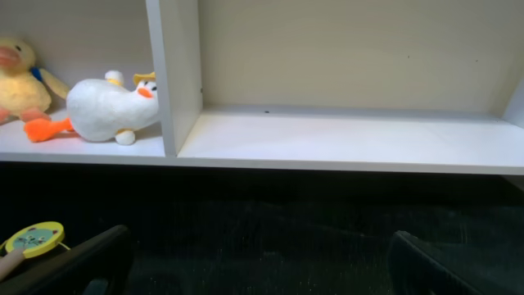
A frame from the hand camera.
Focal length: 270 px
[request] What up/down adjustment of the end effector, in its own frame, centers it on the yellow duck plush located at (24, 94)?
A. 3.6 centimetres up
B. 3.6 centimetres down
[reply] B
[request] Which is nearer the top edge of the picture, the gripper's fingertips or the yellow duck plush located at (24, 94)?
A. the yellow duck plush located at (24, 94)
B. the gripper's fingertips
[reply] A
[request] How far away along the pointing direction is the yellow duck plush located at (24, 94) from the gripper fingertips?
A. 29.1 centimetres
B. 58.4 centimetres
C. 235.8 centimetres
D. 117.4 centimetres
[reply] A
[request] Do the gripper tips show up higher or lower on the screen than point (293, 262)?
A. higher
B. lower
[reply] A
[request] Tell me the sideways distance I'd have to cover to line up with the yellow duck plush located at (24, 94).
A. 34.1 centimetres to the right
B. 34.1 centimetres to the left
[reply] B
